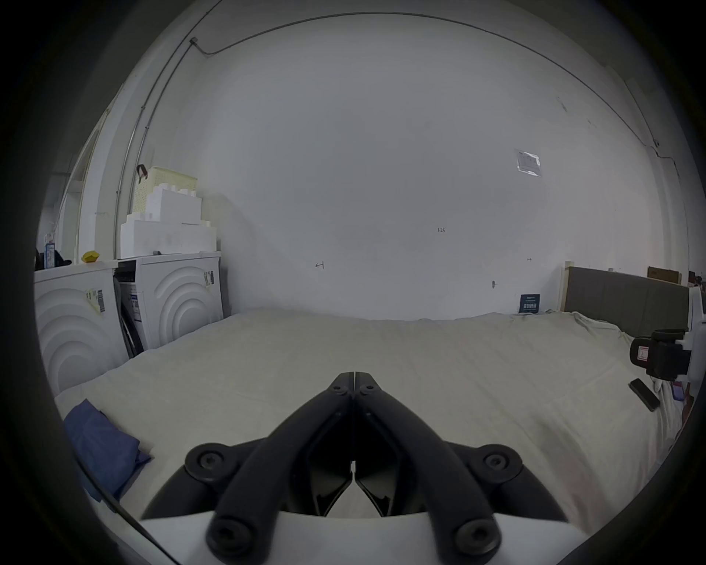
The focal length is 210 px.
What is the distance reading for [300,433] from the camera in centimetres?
5.9

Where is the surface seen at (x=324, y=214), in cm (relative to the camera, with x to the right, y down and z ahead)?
(-15.5, -36.8, 107.3)

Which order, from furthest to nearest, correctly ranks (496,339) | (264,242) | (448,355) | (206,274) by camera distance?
(264,242) → (206,274) → (496,339) → (448,355)

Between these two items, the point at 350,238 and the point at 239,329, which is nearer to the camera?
the point at 239,329

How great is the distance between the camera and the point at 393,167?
39.22 inches

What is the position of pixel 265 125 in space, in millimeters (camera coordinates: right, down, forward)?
(-572, -1021, 1024)

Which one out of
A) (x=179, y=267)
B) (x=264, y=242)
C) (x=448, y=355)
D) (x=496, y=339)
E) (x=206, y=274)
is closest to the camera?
(x=448, y=355)

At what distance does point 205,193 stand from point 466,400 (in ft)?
5.684

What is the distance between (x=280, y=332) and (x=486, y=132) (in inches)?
62.48

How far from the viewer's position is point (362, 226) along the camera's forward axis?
1.062 meters

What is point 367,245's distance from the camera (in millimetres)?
1072

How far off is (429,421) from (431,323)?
0.642 meters

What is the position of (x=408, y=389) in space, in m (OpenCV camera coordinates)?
(0.130, 0.253, 0.445)

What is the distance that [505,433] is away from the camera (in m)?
0.254

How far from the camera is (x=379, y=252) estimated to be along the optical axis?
1.071 m

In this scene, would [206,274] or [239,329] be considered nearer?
[239,329]

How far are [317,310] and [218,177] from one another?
112.5 cm

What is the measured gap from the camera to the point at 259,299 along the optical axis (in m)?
1.181

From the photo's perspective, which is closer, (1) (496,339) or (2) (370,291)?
(1) (496,339)

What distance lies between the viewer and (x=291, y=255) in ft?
3.687

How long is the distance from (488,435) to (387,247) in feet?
3.045

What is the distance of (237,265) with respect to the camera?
117.1cm

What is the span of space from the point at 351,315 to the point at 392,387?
680 mm
